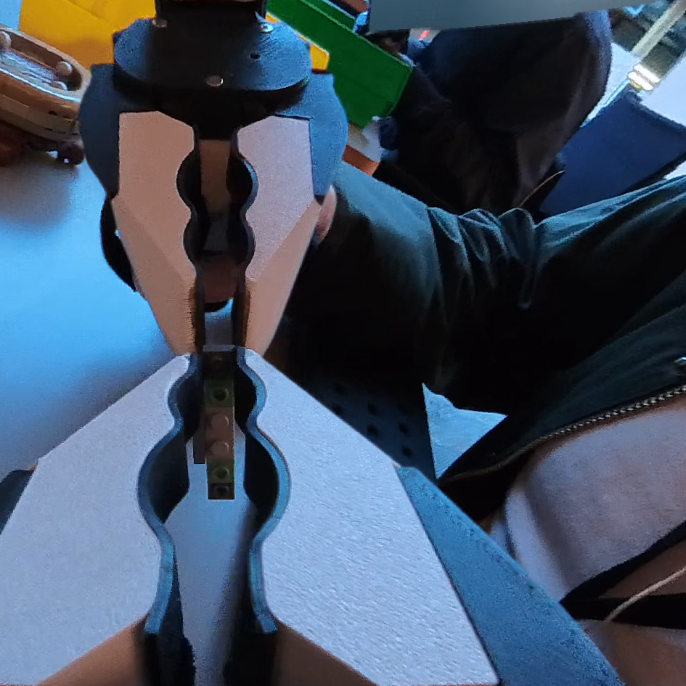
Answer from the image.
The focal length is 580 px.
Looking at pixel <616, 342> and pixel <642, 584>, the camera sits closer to pixel <642, 584>.
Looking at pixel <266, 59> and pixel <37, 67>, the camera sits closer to pixel <266, 59>.
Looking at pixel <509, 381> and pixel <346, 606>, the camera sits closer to pixel <346, 606>.
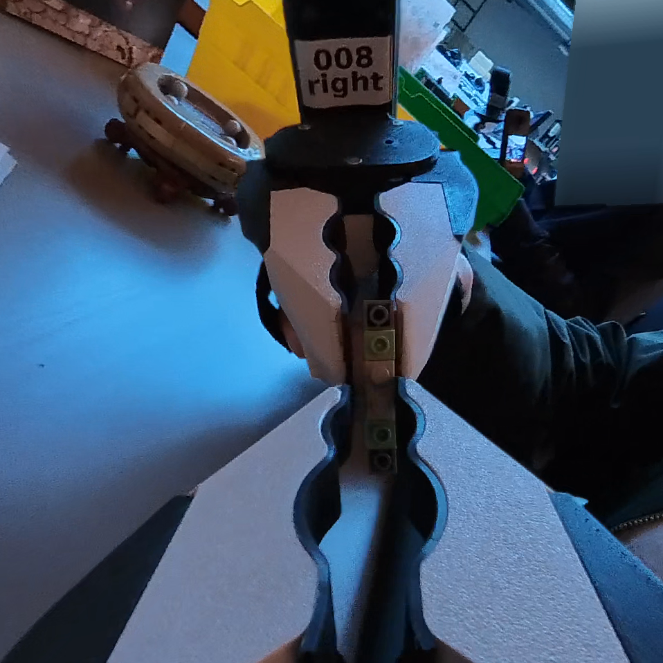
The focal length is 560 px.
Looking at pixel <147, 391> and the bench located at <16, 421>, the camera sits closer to the bench located at <16, 421>.
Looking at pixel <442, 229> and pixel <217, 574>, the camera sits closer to pixel <217, 574>.
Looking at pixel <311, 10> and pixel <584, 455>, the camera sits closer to pixel <311, 10>.
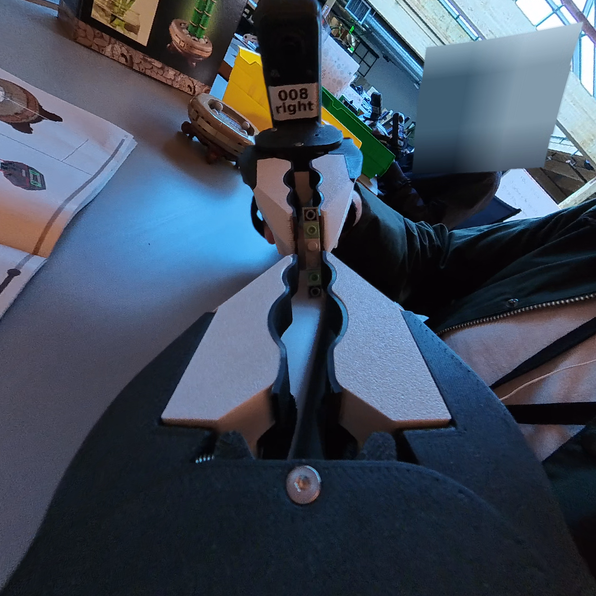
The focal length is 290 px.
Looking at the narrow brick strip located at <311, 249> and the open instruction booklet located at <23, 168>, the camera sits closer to the narrow brick strip.
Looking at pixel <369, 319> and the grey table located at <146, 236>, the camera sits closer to pixel <369, 319>.
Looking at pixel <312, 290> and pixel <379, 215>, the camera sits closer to pixel <312, 290>.
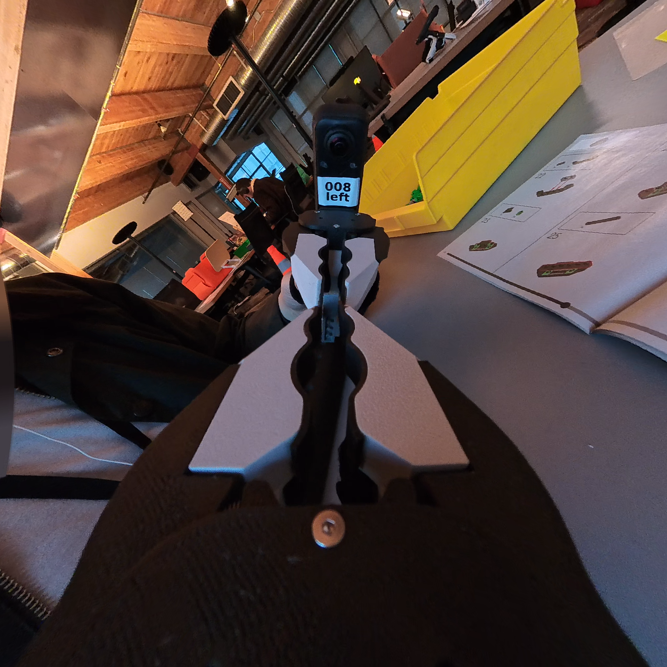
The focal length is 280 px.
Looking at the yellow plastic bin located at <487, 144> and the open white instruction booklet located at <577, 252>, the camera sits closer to the open white instruction booklet.
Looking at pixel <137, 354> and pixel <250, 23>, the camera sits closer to pixel <137, 354>.
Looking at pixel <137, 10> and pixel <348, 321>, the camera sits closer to pixel <348, 321>.
